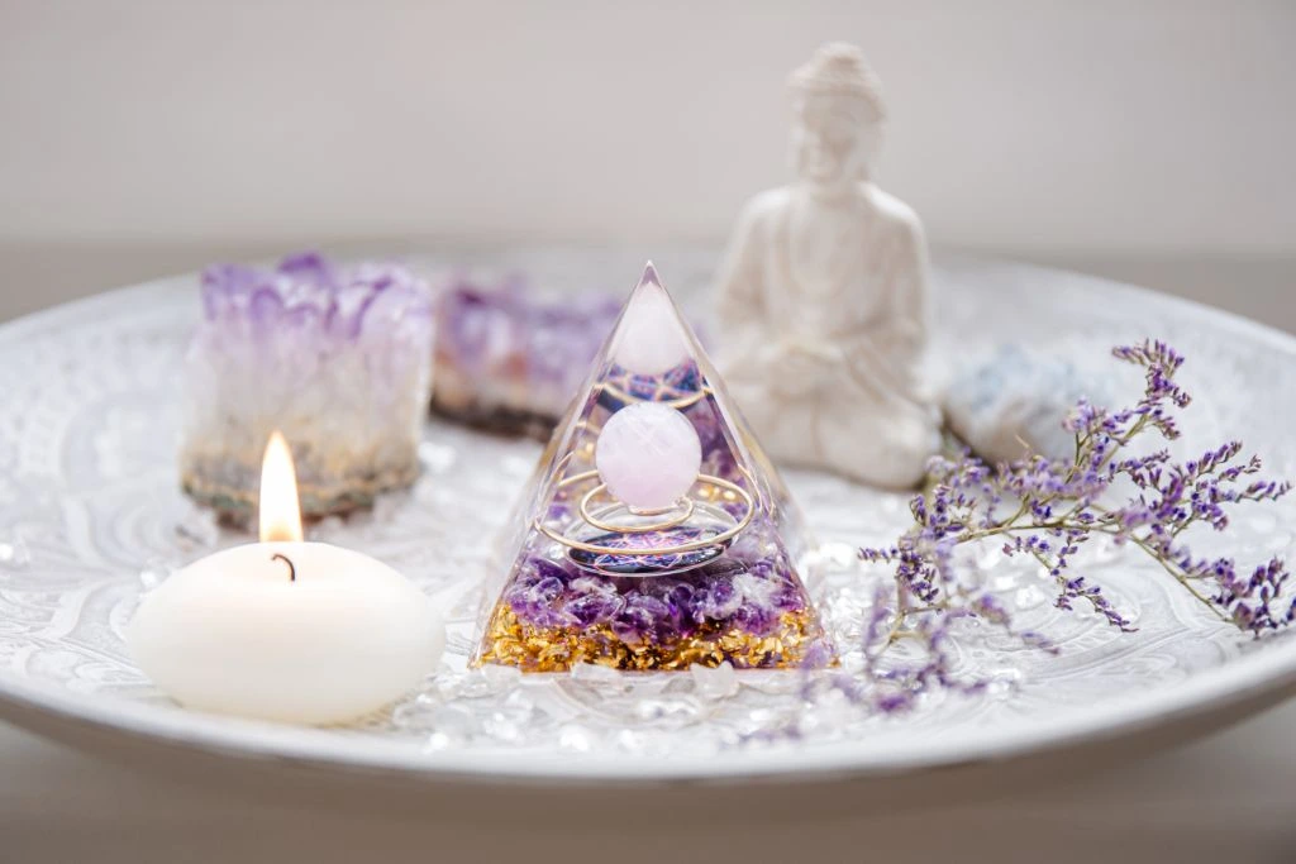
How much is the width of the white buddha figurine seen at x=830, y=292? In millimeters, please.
It's about 43 mm across.
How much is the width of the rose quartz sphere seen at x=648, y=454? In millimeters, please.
It's about 18 mm across.
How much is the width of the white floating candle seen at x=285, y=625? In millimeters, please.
It's about 47 mm across.
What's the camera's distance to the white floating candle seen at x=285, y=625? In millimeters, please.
It's roughly 344 mm from the lens.
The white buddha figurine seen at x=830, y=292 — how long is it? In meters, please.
Roughly 0.091 m at its longest.
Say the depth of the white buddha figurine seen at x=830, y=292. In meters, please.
The white buddha figurine seen at x=830, y=292 sits about 0.486 m away.
